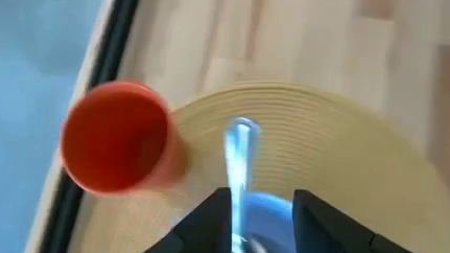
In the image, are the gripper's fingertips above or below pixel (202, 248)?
Above.
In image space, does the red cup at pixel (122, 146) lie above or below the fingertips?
Above.
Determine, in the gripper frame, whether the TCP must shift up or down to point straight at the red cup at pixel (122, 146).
Down.
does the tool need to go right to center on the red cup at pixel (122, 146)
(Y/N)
N.
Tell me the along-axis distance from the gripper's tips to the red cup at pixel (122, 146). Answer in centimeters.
~18.7 centimeters.
